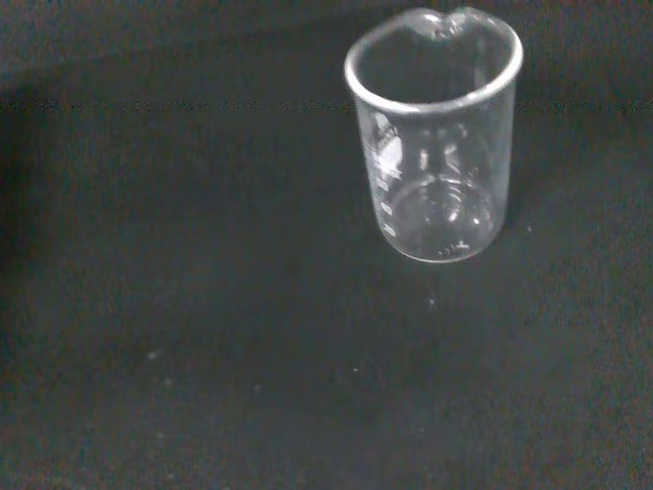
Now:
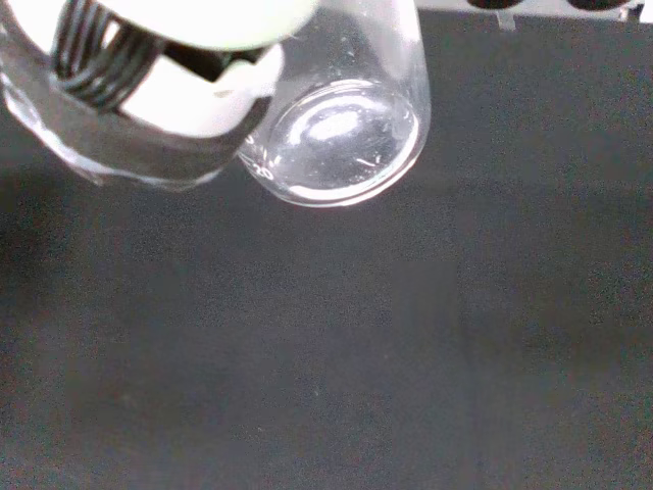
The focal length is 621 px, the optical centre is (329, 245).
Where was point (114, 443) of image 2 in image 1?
[150, 431]
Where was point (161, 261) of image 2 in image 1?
[179, 169]
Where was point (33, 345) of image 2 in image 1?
[25, 311]
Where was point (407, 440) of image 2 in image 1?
[597, 358]
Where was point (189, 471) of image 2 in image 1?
[264, 457]
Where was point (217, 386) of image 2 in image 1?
[284, 324]
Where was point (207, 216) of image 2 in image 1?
[230, 98]
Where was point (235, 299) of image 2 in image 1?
[287, 199]
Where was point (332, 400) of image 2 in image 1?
[460, 316]
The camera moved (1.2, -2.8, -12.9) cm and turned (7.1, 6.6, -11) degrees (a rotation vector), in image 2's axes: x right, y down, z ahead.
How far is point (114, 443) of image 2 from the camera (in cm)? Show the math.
In image 1: (150, 431)
Lens distortion: small
Corrected for the turn = (150, 431) rotated by (-7.1, -6.6, 11) degrees = (16, 480)
Shift in x = 16 - 114 = -98 px
Pixels from centre = 16 - 329 = -313 px
Depth = (focal length * move right - pixels from centre * move ahead) / shift = (621 * 1.2 - (-313) * (-12.9)) / (-98) = (745.2 - 4037.7) / (-98) = -3292.5 / (-98) = 33.6 cm
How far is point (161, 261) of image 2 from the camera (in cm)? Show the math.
In image 1: (179, 169)
Lens distortion: small
Corrected for the turn = (179, 169) rotated by (-7.1, -6.6, 11) degrees = (114, 210)
Shift in y = 210 - 261 = -51 px
Pixels from centre = 210 - 245 = -35 px
Depth = (focal length * move down - pixels from centre * move ahead) / shift = (621 * (-2.8) - (-35) * (-12.9)) / (-51) = (-1738.8 - 451.5) / (-51) = -2190.3 / (-51) = 42.9 cm
